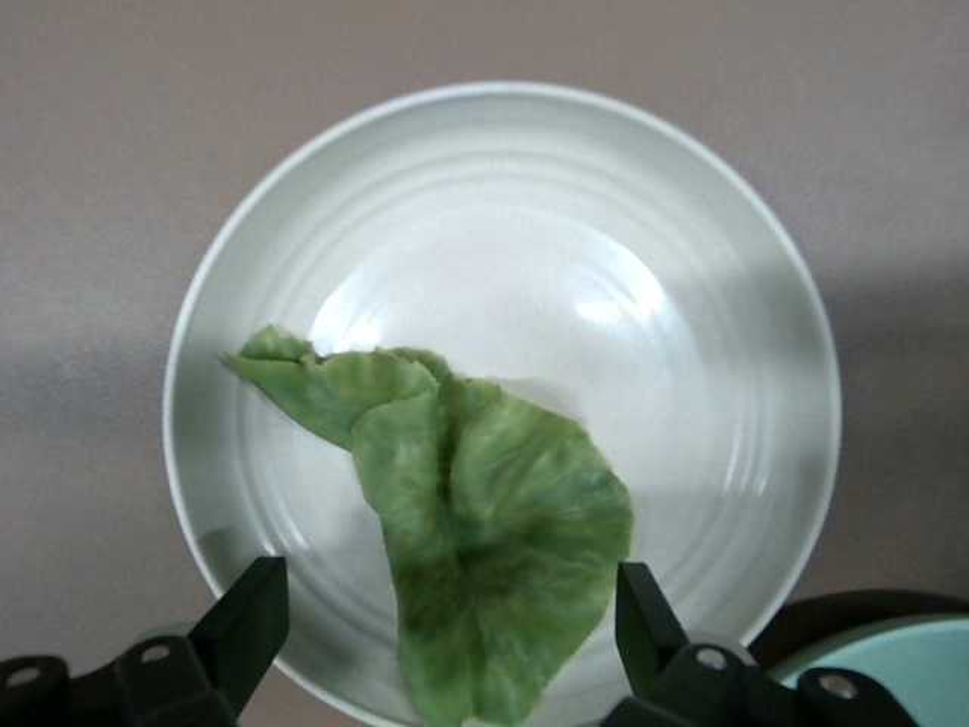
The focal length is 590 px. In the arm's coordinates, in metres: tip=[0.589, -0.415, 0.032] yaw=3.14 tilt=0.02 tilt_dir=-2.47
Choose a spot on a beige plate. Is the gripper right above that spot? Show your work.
Beige plate: pixel (682, 305)
Going straight down, the gripper lands at: (454, 575)
Gap right in the image ~ 0.075 m
Gap up in the image ~ 0.079 m
Image right, in the arm's axes = (cos(yaw), sin(yaw)) = (cos(3.14), sin(3.14)) = (-1.000, 0.002)
Image up, in the arm's axes = (-sin(yaw), cos(yaw)) = (-0.002, -1.000)
Move = gap right * image right + gap up * image up = 0.075 * (-1.000, 0.002) + 0.079 * (-0.002, -1.000) = (-0.075, -0.079) m
New position = tip + move = (0.589, -0.415) + (-0.075, -0.079) = (0.514, -0.494) m
Length of the move = sqrt((-0.075)**2 + (-0.079)**2) = 0.109 m
Lined up (within 0.02 m)? 0.109 >= 0.02, so no
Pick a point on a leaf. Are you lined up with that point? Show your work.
Leaf: pixel (485, 530)
Going straight down, the gripper lands at: (454, 575)
Gap right in the image ~ 0.010 m
Gap up in the image ~ 0.013 m
Image right, in the arm's axes = (cos(yaw), sin(yaw)) = (cos(3.14), sin(3.14)) = (-1.000, 0.002)
Image up, in the arm's axes = (-sin(yaw), cos(yaw)) = (-0.002, -1.000)
Move = gap right * image right + gap up * image up = 0.010 * (-1.000, 0.002) + 0.013 * (-0.002, -1.000) = (-0.010, -0.013) m
New position = tip + move = (0.589, -0.415) + (-0.010, -0.013) = (0.579, -0.428) m
Length of the move = sqrt((-0.010)**2 + (-0.013)**2) = 0.016 m
Lined up (within 0.02 m)? 0.016 < 0.02, so yes
